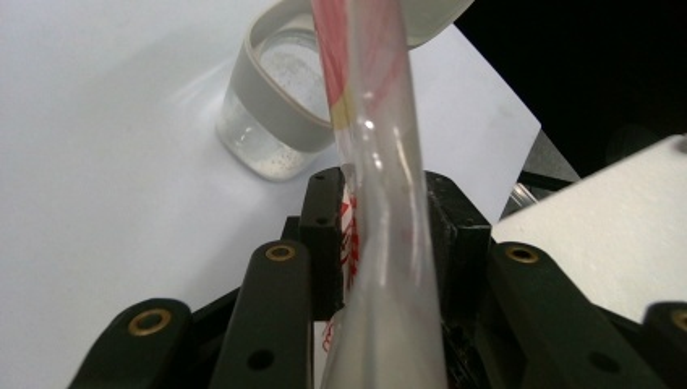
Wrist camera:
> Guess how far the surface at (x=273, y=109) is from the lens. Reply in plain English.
Roughly 0.183 m from the viewpoint.
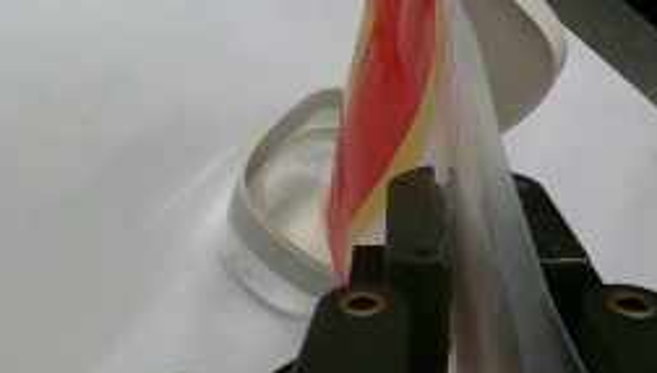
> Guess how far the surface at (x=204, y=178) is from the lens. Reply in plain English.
Roughly 0.321 m from the viewpoint.
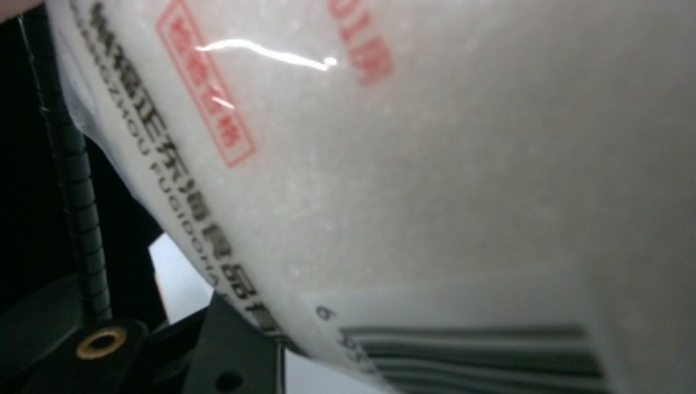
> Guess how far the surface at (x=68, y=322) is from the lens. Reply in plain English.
Roughly 0.252 m from the viewpoint.
